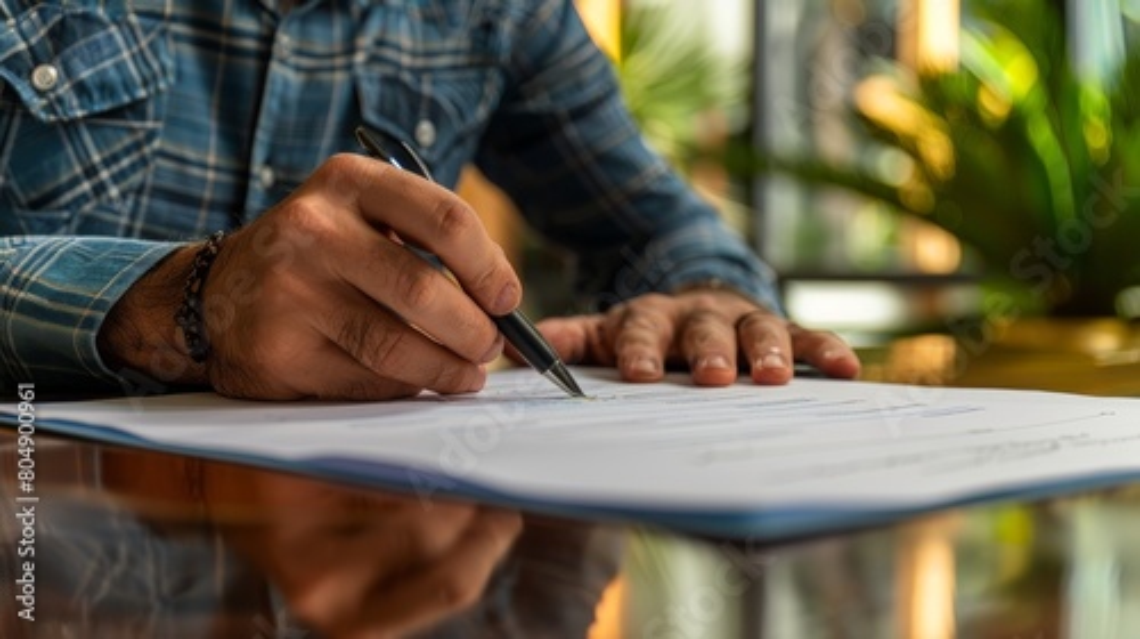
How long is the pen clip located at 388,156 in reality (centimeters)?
3.6 cm

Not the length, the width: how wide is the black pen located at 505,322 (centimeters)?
1.0 cm

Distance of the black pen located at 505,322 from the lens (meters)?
0.817 m

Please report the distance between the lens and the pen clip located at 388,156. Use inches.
32.6 in

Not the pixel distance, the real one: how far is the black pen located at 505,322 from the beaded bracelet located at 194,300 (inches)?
5.1 in

